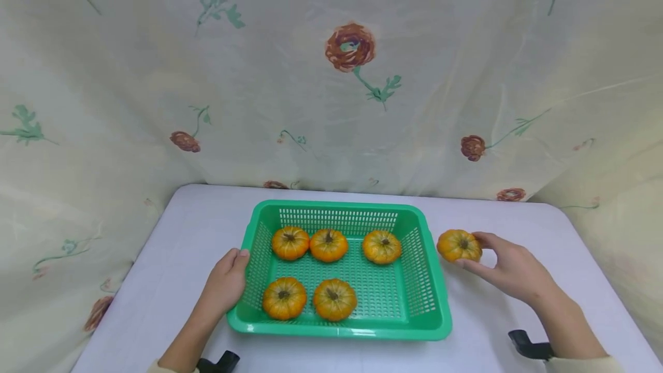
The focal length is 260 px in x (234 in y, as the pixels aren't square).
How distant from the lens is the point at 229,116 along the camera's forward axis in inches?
19.69

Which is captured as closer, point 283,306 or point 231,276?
point 231,276

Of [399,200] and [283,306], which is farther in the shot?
[399,200]

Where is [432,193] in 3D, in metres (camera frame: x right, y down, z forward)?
(0.289, 0.025, 0.696)

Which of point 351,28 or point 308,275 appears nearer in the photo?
point 351,28

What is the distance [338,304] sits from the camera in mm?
462

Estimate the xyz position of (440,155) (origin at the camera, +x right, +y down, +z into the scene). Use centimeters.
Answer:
(25.6, -7.3, 57.8)

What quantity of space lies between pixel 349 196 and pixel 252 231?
0.888ft

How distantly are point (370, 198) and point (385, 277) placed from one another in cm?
20.8

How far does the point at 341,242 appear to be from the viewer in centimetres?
54.4

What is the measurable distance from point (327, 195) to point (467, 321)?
40.6cm

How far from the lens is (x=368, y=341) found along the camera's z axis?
0.465 m

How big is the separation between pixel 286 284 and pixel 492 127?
49.0cm

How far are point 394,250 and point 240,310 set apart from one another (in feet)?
1.007

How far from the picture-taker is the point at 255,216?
521 millimetres

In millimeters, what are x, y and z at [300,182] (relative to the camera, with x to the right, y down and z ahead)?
(-59, -8, 704)

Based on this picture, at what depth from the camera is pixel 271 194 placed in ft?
2.261

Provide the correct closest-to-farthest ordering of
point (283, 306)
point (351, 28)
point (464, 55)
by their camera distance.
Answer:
point (351, 28) → point (464, 55) → point (283, 306)

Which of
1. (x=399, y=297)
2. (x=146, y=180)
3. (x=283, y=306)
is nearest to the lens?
(x=283, y=306)

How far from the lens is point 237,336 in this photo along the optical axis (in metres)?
0.470

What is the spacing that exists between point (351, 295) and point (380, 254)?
10.5 centimetres

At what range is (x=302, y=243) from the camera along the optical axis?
21.57 inches

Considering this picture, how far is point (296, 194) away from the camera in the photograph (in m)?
0.694
